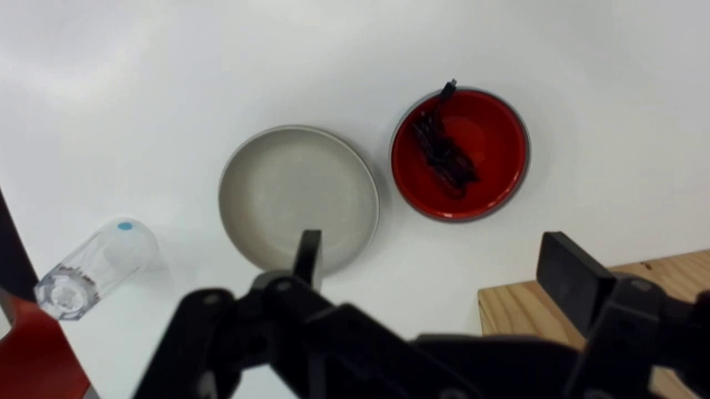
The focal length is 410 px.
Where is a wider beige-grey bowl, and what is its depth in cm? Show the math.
Position in the image: (297, 183)
Endpoints: (218, 193), (378, 203)
Size in pixels = √((378 − 218)² + (203 − 193)²) = 160 px
Real size ≈ 22.1 cm
Depth = focal length × real size ÷ size in pixels = 410 × 22.1 ÷ 160 = 56.6 cm
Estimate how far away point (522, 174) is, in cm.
50.3
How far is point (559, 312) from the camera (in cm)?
55.8
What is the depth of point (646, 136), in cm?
56.4
